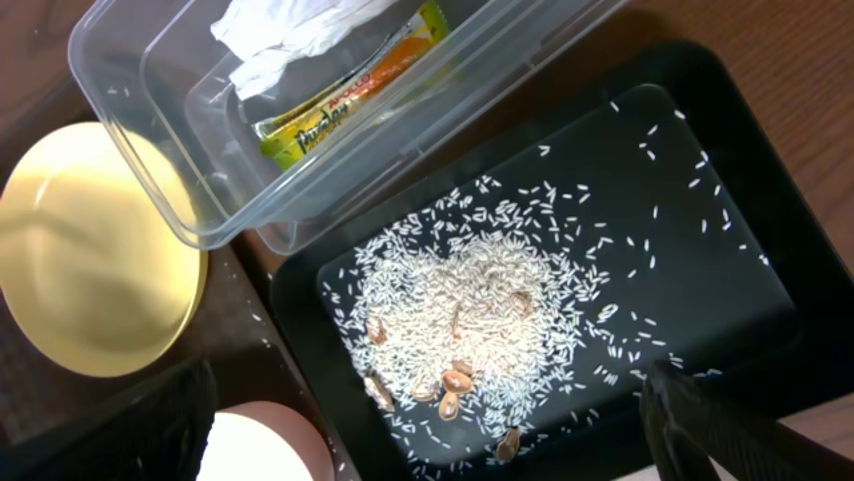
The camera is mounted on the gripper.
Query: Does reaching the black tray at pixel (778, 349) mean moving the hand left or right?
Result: Right.
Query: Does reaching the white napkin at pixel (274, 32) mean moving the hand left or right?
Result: Left.
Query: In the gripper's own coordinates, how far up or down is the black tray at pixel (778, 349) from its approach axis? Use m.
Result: 0.080 m down.
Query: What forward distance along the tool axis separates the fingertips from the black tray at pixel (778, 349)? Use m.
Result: 0.117 m.
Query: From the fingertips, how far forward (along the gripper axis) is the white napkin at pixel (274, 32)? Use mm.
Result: 216 mm.
